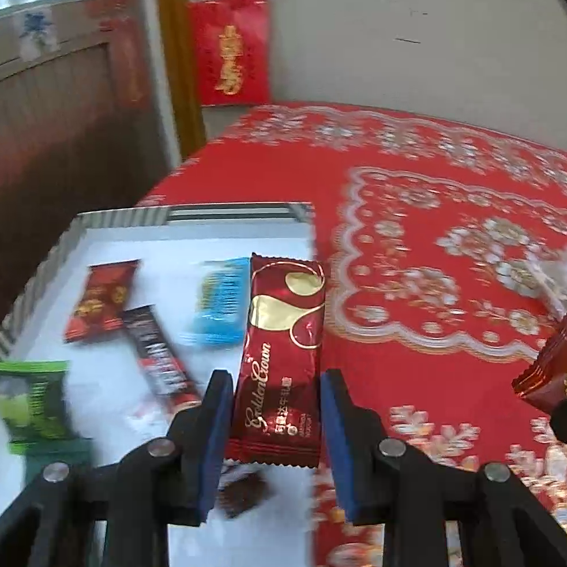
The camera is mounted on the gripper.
If the photo were rotated 90 degrees counterclockwise, would the green pack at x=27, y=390 appear above or below the red-gold bar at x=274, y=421?
1: above
2: below
2
If the camera fired its flash, would the green pack catch more of that light than the red-gold bar?
1: no
2: yes
1
If the camera pans steadily, which direction, right or left, keeps the green pack in view the longest?
1: left
2: right
1
With +z pointing forward from the camera, does the red-gold bar have the lesser z coordinate compared with the green pack?
1: yes
2: no
1
